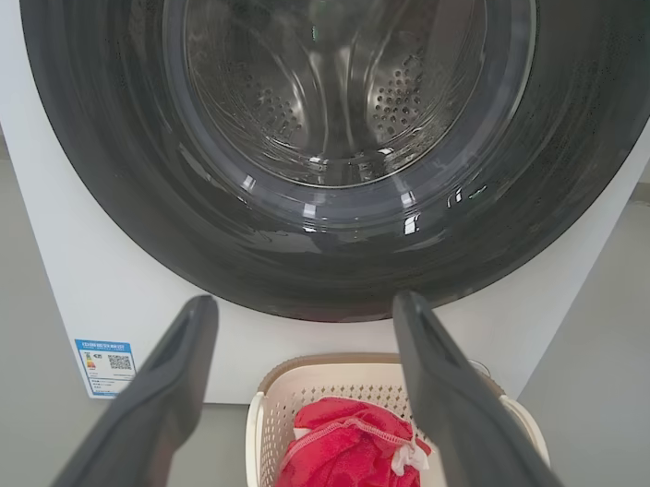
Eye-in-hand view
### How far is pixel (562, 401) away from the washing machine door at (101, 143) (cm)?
Approximately 70.1 cm

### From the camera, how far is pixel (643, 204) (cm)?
Approximately 128.9 cm

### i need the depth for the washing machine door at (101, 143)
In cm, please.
Approximately 35.4 cm

